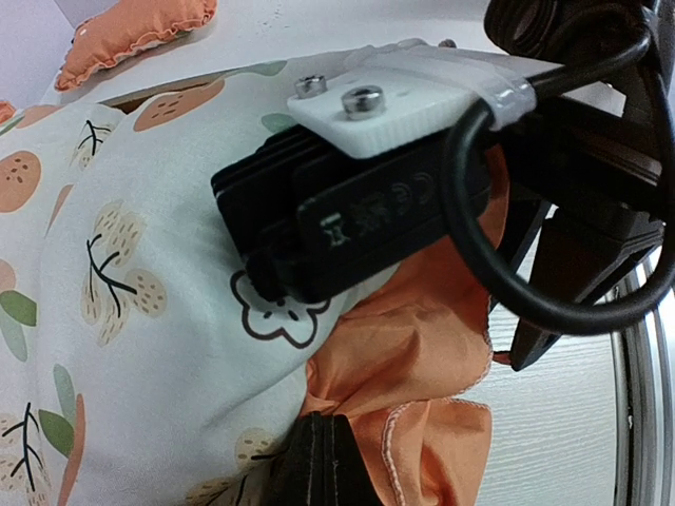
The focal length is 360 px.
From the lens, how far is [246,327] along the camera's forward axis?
0.075 meters

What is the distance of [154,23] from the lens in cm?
37.1

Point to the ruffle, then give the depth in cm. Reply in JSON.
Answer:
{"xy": [422, 348], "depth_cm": 9.3}

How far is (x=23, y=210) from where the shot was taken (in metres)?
0.124

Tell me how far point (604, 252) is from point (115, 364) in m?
0.126

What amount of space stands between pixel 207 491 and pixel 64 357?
58mm

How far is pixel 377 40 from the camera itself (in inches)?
13.63

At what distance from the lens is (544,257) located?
0.090 m

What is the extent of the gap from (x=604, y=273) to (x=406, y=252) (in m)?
0.057

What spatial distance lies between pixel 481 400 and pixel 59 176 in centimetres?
27.4

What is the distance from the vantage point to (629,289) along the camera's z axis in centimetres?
21.0

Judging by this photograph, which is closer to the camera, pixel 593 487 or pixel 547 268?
pixel 547 268

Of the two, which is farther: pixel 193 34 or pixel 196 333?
pixel 193 34

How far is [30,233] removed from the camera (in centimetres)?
12.2

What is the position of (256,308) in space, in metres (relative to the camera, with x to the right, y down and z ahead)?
(-0.015, 0.013, 0.077)

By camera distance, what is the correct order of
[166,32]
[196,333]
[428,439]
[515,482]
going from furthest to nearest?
1. [166,32]
2. [515,482]
3. [428,439]
4. [196,333]

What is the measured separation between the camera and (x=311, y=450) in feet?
0.244

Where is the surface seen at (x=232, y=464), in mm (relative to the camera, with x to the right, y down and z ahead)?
(-24, 55, 78)
